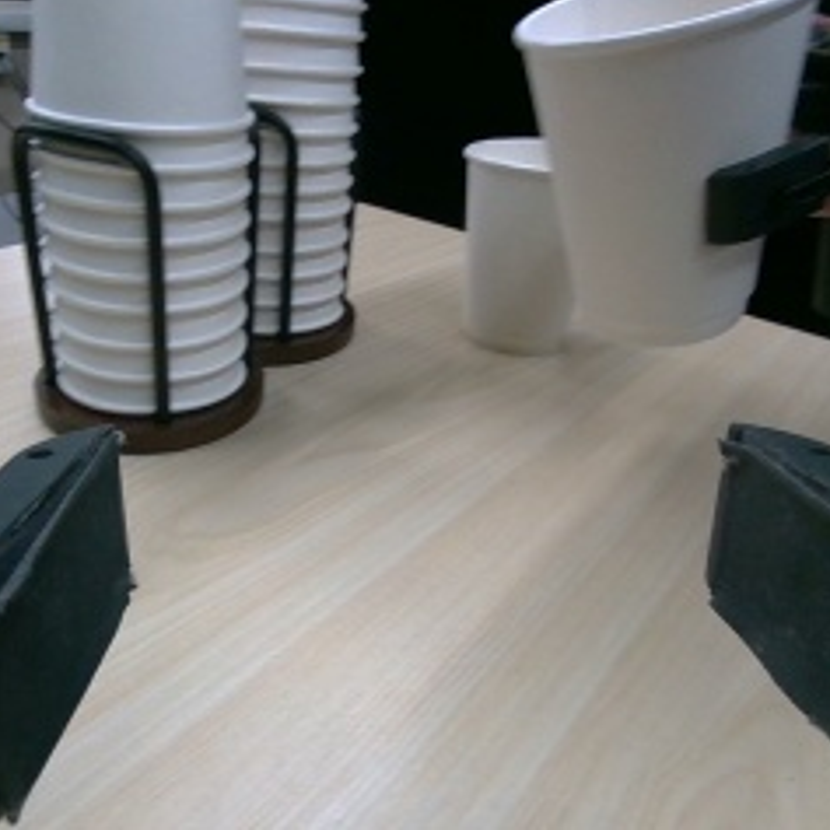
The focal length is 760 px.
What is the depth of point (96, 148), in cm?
27.1
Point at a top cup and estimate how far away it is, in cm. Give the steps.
Pixel: (134, 68)
Opposite edges: (36, 59), (239, 59)
Size in pixels = 239 - 36 = 203 px
Real size ≈ 7.3 cm
Depth = focal length · real size / size in pixels = 760 · 7.3 / 203 = 27.3 cm
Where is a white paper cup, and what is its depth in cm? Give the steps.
Pixel: (516, 281)
Opposite edges: (518, 138), (518, 351)
Size in pixels = 351 - 138 = 213 px
Real size ≈ 12.2 cm
Depth = focal length · real size / size in pixels = 760 · 12.2 / 213 = 43.5 cm
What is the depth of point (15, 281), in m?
0.474
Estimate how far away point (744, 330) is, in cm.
49.9
